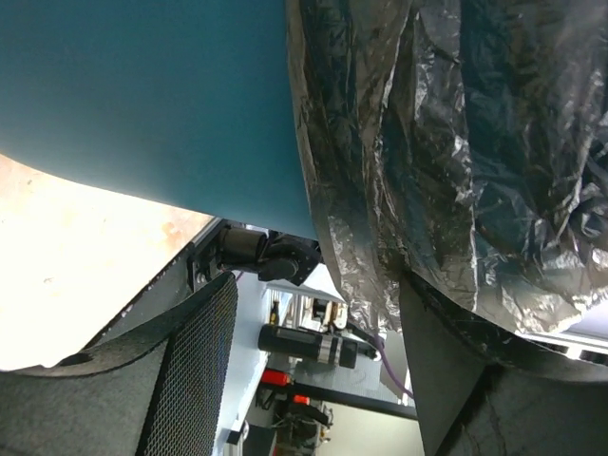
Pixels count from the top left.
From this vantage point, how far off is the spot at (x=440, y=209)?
10.8 centimetres
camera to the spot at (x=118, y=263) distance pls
37.2 centimetres
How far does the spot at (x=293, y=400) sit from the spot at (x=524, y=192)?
581.0 centimetres
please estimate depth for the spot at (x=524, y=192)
10.2 centimetres
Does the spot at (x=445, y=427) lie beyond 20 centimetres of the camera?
No
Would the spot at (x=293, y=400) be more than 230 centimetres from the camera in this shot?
Yes
